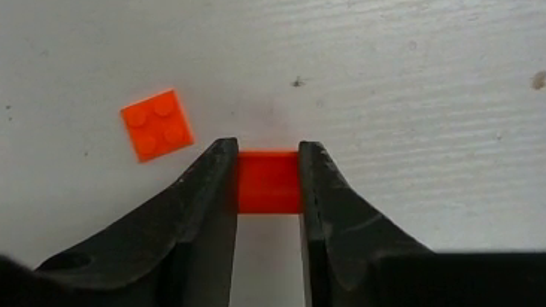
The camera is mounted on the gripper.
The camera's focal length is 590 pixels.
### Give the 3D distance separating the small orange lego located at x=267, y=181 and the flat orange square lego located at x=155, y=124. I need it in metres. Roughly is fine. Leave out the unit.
0.04

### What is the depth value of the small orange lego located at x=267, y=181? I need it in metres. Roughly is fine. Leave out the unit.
0.15

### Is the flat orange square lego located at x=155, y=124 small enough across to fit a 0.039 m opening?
yes

